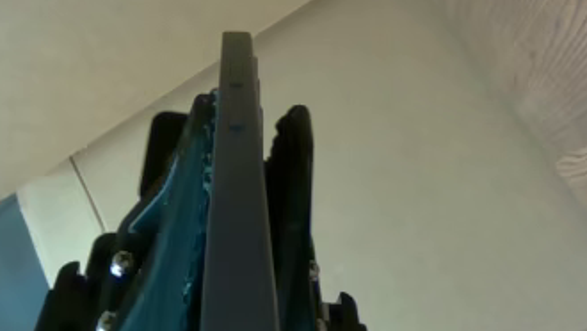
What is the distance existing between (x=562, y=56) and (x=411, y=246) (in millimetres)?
371

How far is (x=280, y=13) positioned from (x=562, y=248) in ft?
1.692

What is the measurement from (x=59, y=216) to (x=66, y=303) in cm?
83.3

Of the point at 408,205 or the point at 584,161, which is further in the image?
the point at 408,205

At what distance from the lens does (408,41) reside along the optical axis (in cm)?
90.3

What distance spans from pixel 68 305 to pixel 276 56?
789 mm

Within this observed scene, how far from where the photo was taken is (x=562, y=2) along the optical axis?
522 mm

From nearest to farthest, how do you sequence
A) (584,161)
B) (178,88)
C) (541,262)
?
(584,161), (541,262), (178,88)

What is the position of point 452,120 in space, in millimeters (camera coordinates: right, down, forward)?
(234, -67, 877)

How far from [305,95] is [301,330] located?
80.5 cm

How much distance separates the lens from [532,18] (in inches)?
23.61

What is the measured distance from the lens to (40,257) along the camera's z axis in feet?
3.115

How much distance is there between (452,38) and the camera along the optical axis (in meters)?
0.891

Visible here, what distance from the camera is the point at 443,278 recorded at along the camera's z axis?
85.0cm

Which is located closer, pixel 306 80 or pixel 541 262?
pixel 541 262

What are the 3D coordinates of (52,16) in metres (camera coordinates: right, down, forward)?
(-0.244, -0.150, 0.570)

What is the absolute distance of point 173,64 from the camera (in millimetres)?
799

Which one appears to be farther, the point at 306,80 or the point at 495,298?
the point at 306,80

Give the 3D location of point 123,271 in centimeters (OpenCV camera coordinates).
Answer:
(-4.8, 3.0, 15.8)

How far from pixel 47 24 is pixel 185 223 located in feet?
1.753

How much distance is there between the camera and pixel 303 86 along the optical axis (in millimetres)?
918

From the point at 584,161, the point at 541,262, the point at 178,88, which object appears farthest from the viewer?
the point at 178,88

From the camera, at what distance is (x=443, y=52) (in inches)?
35.12
